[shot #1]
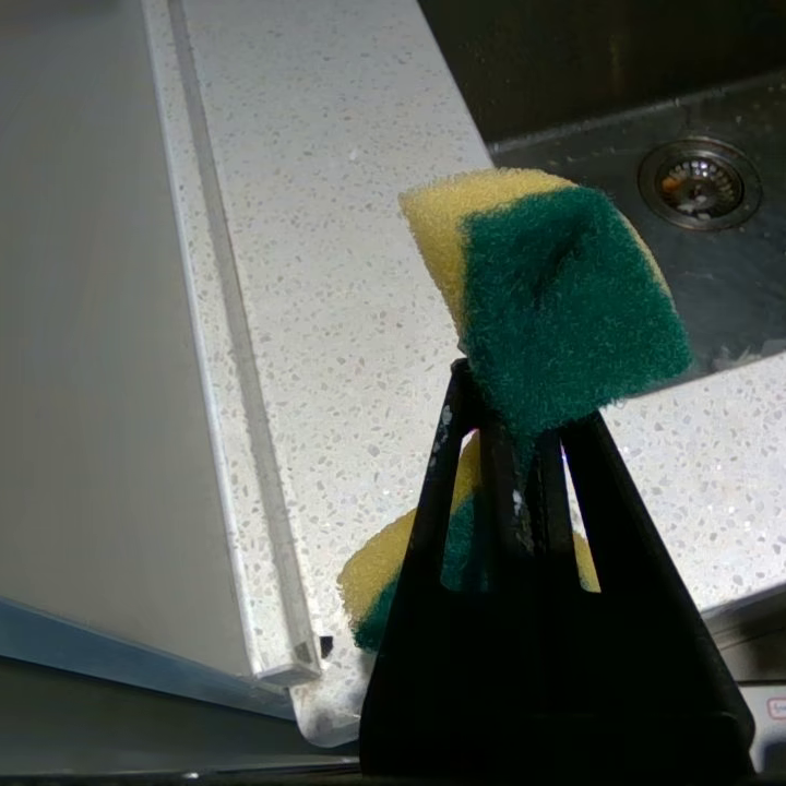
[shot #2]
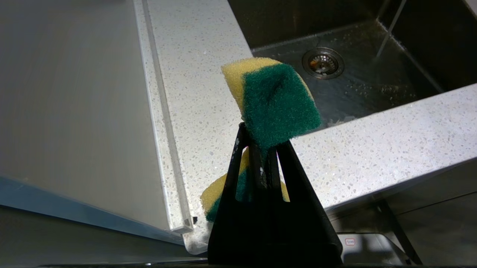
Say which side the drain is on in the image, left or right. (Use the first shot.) right
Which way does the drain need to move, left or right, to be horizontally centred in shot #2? left
